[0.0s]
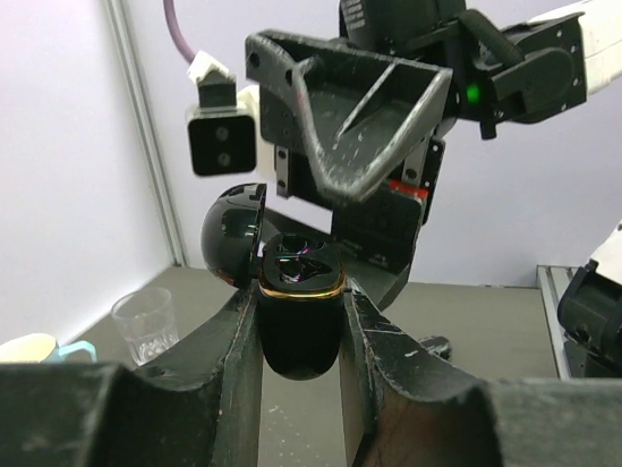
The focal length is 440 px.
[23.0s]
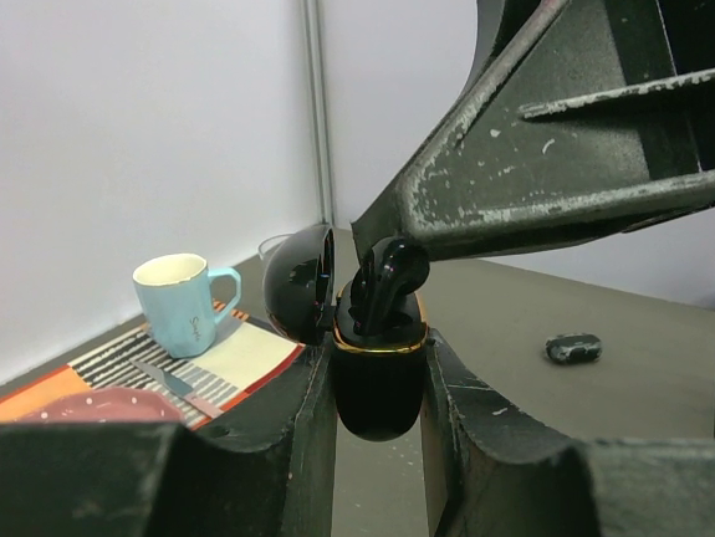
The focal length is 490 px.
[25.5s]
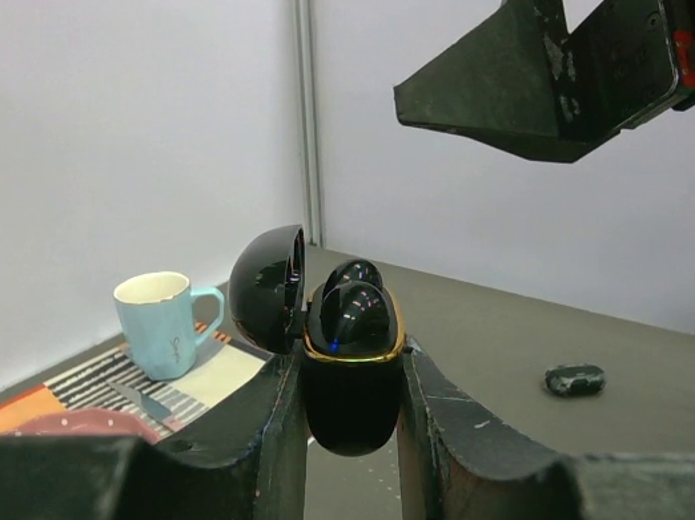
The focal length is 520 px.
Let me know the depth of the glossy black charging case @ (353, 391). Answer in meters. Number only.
0.113
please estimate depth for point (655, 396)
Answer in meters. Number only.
0.555
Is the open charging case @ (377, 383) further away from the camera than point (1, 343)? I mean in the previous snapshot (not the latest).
no
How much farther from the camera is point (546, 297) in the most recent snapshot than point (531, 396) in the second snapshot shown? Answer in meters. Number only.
0.326
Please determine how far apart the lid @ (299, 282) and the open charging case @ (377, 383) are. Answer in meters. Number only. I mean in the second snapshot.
0.031
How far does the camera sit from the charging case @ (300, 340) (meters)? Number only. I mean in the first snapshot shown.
0.113
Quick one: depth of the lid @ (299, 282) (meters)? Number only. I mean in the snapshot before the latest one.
0.108
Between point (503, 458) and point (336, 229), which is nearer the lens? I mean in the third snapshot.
point (503, 458)
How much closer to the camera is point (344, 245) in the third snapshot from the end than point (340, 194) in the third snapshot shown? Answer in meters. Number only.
0.774
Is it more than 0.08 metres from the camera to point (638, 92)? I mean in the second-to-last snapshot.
yes
